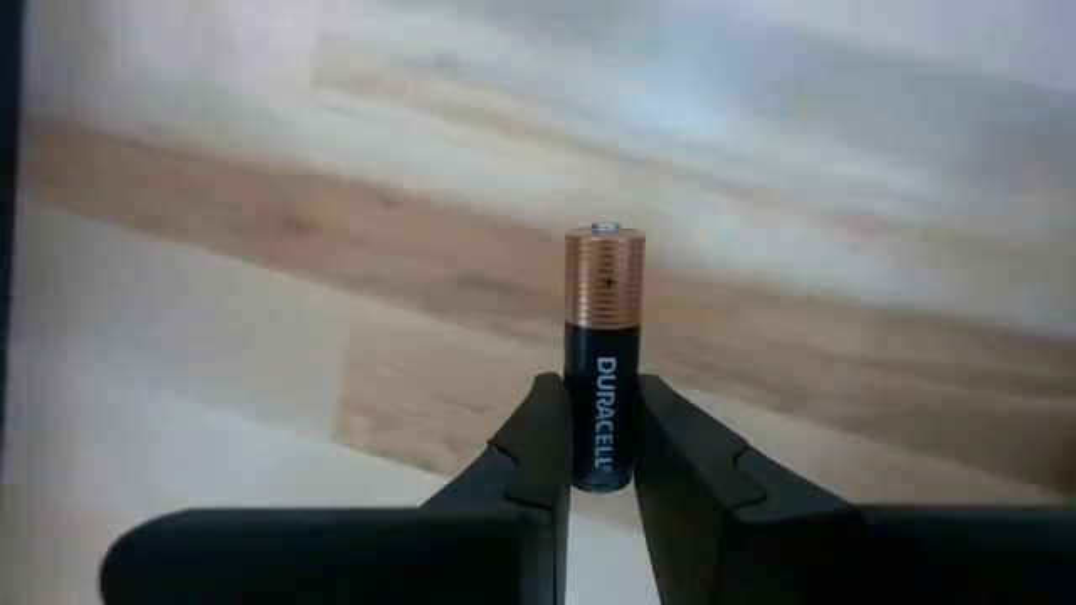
- What's the biggest dimension of the copper-topped black battery? Round it. Don't use digits.
- Five centimetres
- Depth of the copper-topped black battery from the viewer? Round it. Don't use digits.
- Nine centimetres
